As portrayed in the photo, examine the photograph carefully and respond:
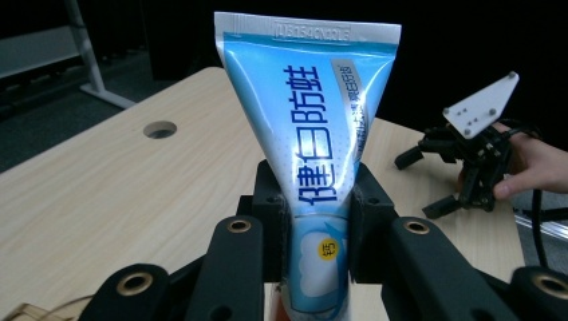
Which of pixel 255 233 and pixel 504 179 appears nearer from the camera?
pixel 255 233

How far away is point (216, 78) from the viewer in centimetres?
60.8

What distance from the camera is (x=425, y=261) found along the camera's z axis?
0.194 feet

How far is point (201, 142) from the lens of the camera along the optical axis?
0.441 metres

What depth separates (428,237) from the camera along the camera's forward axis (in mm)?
67

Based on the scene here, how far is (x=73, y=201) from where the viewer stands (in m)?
0.332

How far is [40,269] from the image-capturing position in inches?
10.64

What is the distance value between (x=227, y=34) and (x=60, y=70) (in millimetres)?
2298

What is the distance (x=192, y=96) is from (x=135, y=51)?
2139 mm

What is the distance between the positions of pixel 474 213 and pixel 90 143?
542 millimetres

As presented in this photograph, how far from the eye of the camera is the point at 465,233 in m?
0.365

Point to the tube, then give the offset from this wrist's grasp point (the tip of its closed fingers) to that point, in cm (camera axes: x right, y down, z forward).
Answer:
[315, 134], offset (0.0, -1.5, -2.8)

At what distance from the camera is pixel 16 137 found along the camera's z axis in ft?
4.496

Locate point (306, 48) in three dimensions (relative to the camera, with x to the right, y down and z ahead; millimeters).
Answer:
(7, -37, 95)

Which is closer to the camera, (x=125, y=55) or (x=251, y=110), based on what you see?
(x=251, y=110)

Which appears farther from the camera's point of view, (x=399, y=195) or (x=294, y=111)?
(x=399, y=195)

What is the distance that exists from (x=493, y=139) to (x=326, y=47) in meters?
0.321

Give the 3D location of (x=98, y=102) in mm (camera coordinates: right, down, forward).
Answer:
(-1071, -338, 1666)
